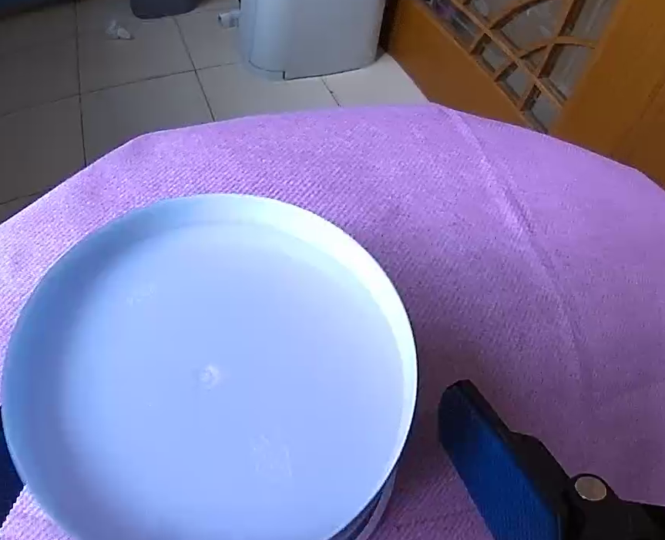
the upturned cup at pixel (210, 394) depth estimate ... 2.9in
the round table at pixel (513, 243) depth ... 6.6in
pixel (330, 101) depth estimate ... 44.5in
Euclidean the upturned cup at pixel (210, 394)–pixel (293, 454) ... 0.7in
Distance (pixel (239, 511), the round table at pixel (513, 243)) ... 5.4in
